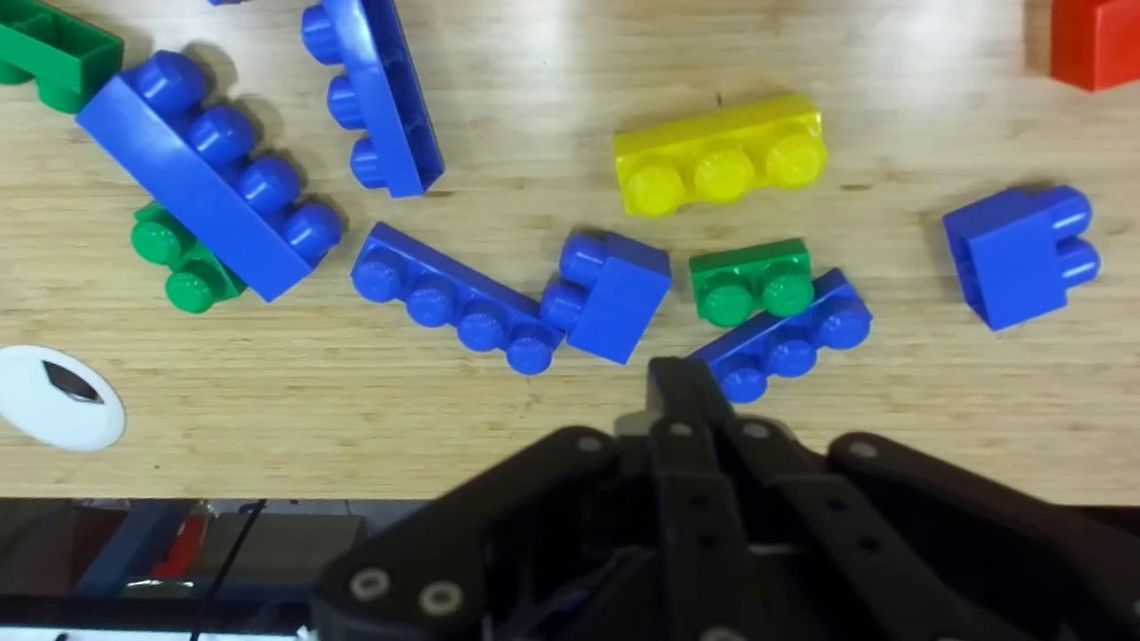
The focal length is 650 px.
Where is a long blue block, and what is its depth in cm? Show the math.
Location: (180, 145)
Endpoints: (173, 214), (254, 131)
Apparent size = sqrt((254 - 173)^2 + (214 - 131)^2) = 116 px
True size ≈ 6.1 cm
Depth = focal length * true size / apparent size = 650 * 6.1 / 116 = 34.2 cm
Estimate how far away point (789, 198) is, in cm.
35.5
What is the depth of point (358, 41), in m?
0.294
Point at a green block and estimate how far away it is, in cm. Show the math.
Location: (750, 279)
Endpoints: (694, 295), (810, 274)
Apparent size = sqrt((810 - 694)^2 + (295 - 274)^2) = 118 px
True size ≈ 6.1 cm
Depth = focal length * true size / apparent size = 650 * 6.1 / 118 = 33.6 cm
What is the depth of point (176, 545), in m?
0.696
